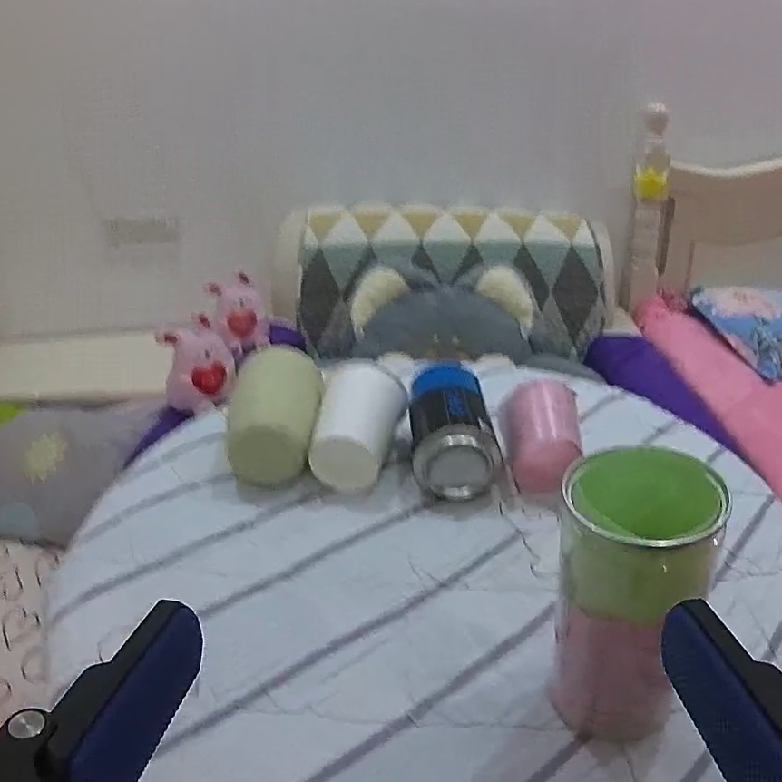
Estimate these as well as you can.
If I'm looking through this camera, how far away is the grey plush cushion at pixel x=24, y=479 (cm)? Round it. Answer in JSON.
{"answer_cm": 92}
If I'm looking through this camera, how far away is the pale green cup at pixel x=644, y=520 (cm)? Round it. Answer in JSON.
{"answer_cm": 22}
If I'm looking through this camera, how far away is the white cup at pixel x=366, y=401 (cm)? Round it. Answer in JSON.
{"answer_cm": 42}
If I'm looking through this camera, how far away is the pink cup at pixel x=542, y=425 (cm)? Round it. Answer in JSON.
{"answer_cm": 40}
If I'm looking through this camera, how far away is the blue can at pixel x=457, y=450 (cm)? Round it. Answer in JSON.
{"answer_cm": 38}
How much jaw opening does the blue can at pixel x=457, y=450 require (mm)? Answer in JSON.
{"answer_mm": 58}
